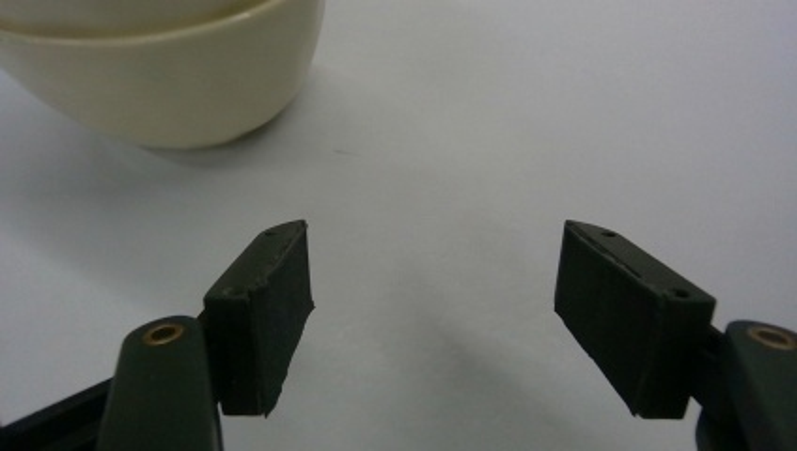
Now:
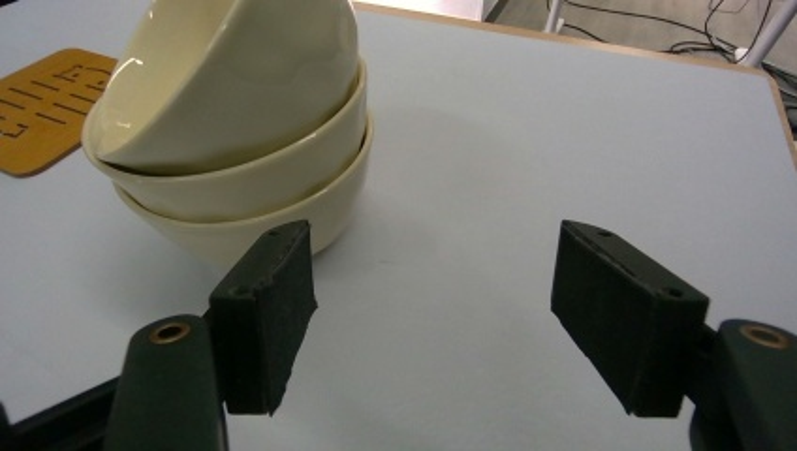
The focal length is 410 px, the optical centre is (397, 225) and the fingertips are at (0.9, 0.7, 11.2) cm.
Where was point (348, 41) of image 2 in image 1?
out of view
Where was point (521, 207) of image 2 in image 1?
[505, 104]
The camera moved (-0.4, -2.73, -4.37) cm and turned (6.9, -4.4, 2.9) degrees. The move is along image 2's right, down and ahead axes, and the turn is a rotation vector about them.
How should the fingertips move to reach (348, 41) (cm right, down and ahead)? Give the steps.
Match in image 1: out of view, so can't triangulate
Estimated depth: about 15.7 cm
Right of the camera = (x - centre x) * depth / focal length = (348 - 397) * 15.7 / 410 = -1.9 cm
Down from the camera = (y - centre y) * depth / focal length = (41 - 225) * 15.7 / 410 = -7.0 cm
From the fingertips = (right, down, depth) - fingertips = (-1.9, -7.0, 15.7) - (0.9, 0.7, 11.2) = (-2.8, -7.7, 4.5) cm
Would closing now pinch that exact spot? no
